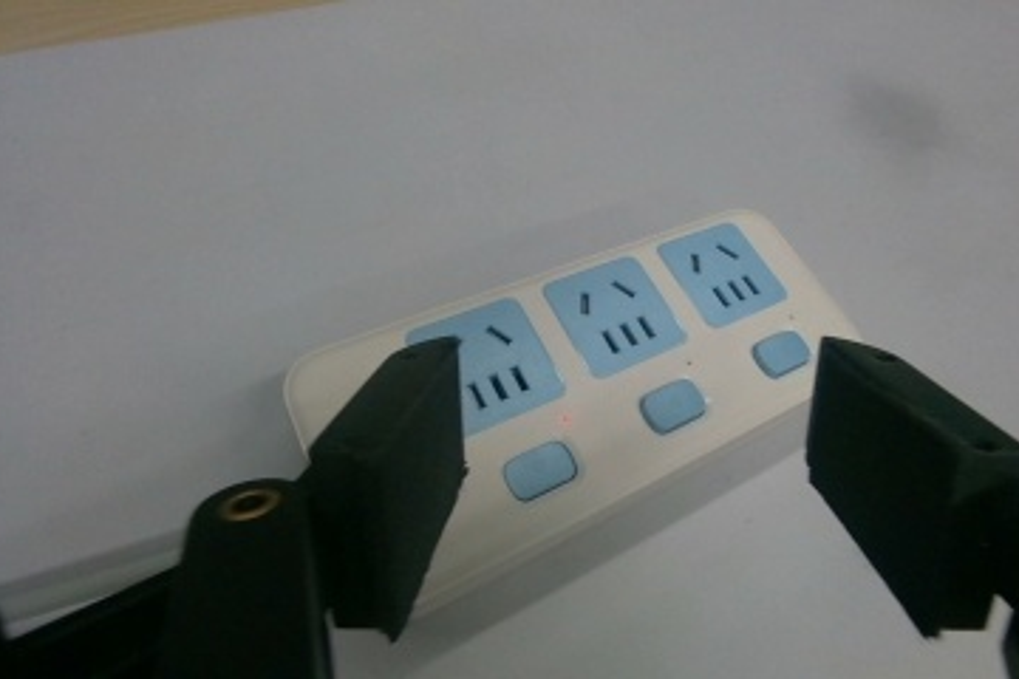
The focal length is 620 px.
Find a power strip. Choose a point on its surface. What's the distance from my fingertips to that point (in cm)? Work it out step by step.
Where the fingertips would meet: at (635, 380), depth ≈ 11.4 cm
Power strip: at (635, 355), depth ≈ 17.9 cm
Ahead = object depth - fingertip depth = 17.9 - 11.4 = 6.5 cm
Right of the fingertips ≈ 0.5 cm
Down from the fingertips ≈ -0.3 cm
Straight-line distance = √(ahead² + right² + down²) = √(6.5² + 0.5² + (-0.3)²) = 6.5 cm
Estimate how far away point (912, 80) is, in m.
0.33
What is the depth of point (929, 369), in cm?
23.9
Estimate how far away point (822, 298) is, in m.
0.20
